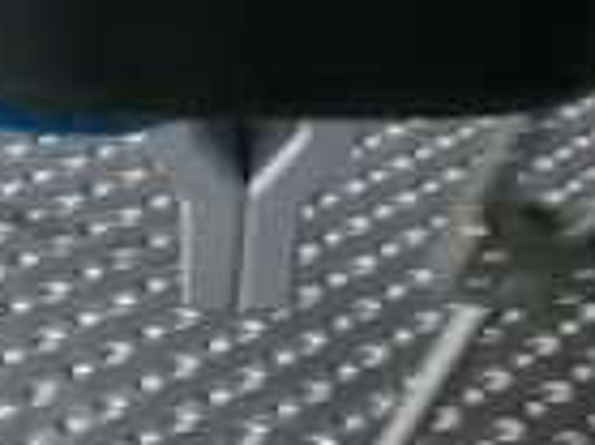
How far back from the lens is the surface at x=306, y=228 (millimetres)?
Estimated at 439 mm.
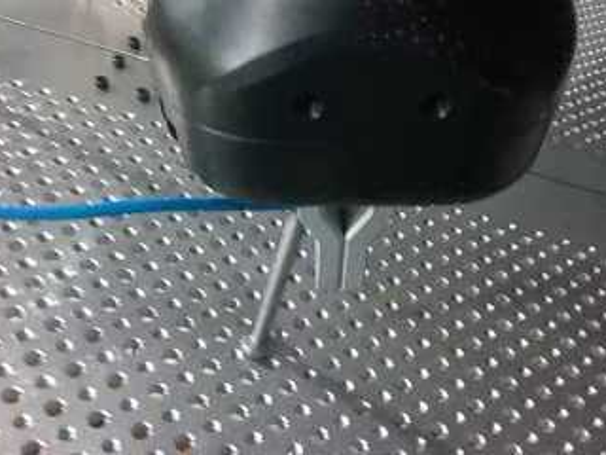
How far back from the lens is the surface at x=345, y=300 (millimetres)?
Estimated at 335 mm.
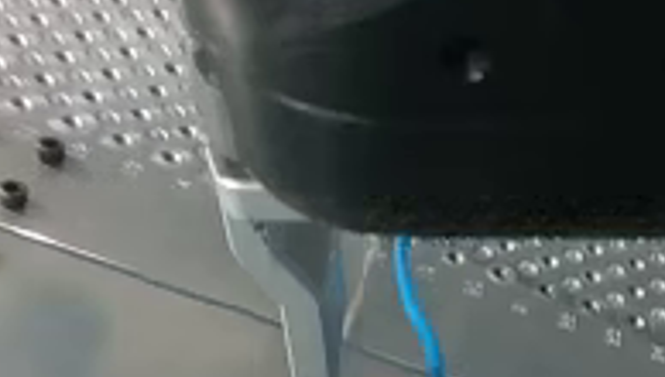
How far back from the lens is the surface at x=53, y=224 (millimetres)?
Estimated at 378 mm.
